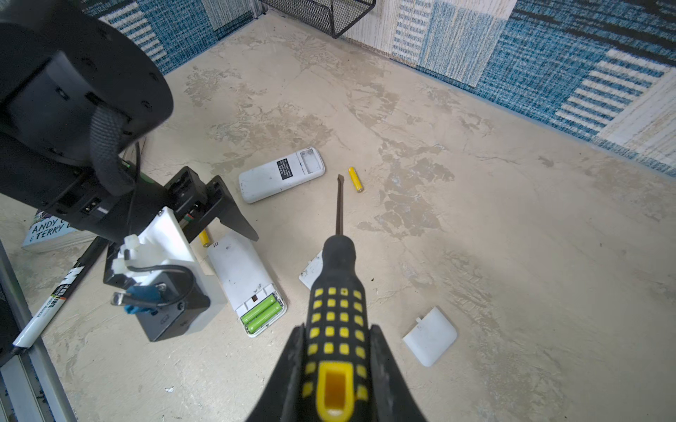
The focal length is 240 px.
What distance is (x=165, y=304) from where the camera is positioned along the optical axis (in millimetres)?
157

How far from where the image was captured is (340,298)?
0.272 ft

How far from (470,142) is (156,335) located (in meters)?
0.463

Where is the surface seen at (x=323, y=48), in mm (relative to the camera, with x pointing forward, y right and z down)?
(561, -26, -353)

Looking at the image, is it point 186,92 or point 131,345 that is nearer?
point 131,345

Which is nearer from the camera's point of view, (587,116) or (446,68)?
(587,116)

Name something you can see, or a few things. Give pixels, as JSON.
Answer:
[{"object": "black-and-yellow screwdriver", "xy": [338, 277]}]

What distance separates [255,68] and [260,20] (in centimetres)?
20.7

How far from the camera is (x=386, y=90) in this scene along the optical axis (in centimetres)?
47.7

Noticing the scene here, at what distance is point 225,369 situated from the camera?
273 mm

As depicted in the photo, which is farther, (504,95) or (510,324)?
(504,95)

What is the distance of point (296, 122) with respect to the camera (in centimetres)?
45.1

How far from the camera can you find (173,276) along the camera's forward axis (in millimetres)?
163

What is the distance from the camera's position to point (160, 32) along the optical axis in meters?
0.566

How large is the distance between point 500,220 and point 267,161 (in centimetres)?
36.9

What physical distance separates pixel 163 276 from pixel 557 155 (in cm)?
53.6

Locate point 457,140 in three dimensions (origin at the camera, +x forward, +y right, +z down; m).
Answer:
(0.407, 0.210, -0.108)

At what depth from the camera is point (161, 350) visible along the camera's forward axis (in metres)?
0.285
